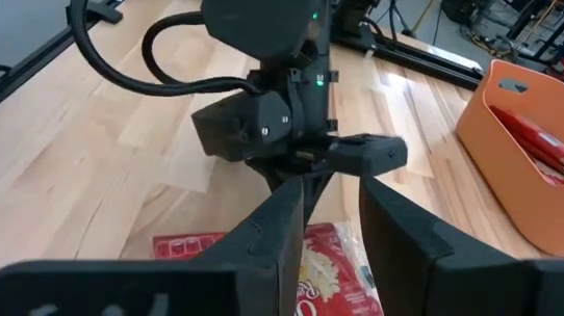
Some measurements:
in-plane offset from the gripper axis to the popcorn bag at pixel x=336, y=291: Right 0.6 inches, down 6.5 inches.
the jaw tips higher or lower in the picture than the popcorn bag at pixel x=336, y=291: Higher.
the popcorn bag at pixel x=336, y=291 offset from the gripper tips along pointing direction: 4.6 inches.
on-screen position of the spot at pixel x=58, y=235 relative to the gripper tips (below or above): Below.
